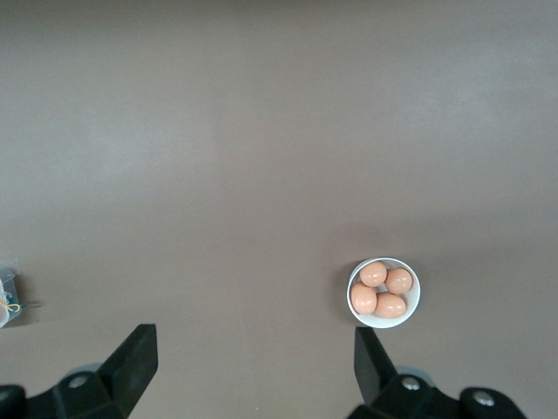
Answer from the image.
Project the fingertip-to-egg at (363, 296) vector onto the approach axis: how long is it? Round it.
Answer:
Roughly 0.37m
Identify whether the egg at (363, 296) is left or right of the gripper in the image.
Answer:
Right
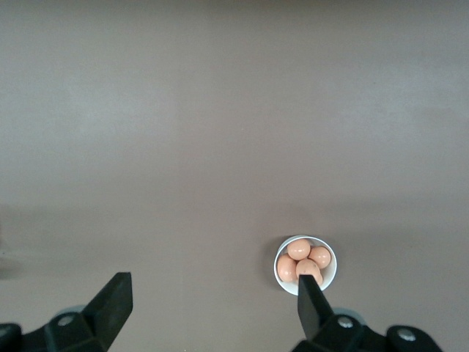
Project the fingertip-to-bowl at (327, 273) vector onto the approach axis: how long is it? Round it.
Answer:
Roughly 0.36m
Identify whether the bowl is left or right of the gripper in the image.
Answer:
Right
